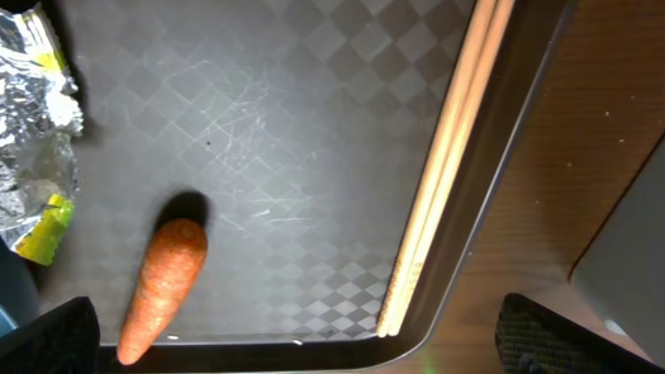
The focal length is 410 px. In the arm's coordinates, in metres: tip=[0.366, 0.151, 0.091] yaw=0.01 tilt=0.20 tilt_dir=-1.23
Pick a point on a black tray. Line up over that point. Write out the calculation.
Black tray: pixel (264, 62)
Spot straight below the gripper: (273, 124)
Offset right in the image ≈ -0.004 m
Offset up in the image ≈ 0.028 m
Image right, in the arm's axes = (cos(yaw), sin(yaw)) = (cos(0.01), sin(0.01)) = (1.000, 0.010)
Image up, in the arm's axes = (-sin(yaw), cos(yaw)) = (-0.010, 1.000)
Move = offset right * image right + offset up * image up = -0.004 * (1.000, 0.010) + 0.028 * (-0.010, 1.000) = (-0.004, 0.028) m
Target = tip + move = (0.366, 0.151) + (-0.004, 0.028) = (0.362, 0.179) m
Length of the move = sqrt((-0.004)^2 + 0.028^2) = 0.028 m
Already lined up (within 0.02 m)? 0.028 >= 0.02, so no
